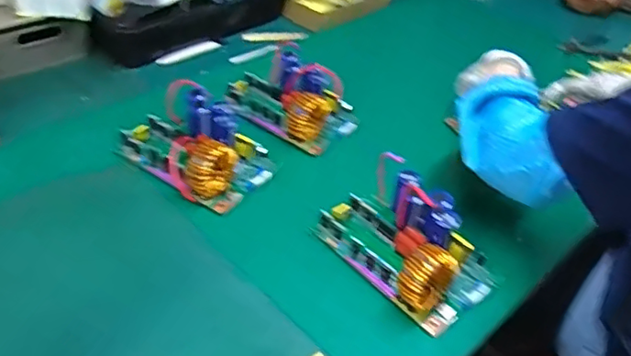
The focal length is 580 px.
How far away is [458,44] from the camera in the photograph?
3.810ft

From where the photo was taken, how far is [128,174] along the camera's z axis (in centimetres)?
73.0

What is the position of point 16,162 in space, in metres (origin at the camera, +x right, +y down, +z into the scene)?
(-0.385, -0.019, 0.749)

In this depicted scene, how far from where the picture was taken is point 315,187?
0.755 m

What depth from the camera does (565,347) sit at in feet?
2.677

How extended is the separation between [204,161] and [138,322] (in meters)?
0.209

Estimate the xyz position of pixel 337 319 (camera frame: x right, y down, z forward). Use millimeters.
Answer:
(22, 146, 600)

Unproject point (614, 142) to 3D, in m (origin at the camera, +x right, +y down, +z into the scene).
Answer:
(0.300, -0.035, 0.584)

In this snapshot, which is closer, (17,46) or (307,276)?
(307,276)

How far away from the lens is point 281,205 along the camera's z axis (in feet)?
2.364

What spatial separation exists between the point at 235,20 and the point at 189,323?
64.2 cm

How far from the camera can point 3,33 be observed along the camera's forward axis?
0.823 m

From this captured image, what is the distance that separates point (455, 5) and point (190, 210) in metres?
0.824

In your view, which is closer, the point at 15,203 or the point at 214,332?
the point at 214,332

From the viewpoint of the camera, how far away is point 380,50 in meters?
1.093

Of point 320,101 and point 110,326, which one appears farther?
point 320,101

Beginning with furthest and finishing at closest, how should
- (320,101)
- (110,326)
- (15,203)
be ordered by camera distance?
1. (320,101)
2. (15,203)
3. (110,326)

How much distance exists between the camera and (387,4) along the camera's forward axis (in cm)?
121.4

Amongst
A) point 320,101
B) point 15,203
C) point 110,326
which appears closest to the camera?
point 110,326

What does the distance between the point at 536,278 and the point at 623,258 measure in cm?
23.8

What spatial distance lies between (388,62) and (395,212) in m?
0.455

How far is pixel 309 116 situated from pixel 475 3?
67.1 cm

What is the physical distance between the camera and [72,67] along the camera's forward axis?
2.938ft
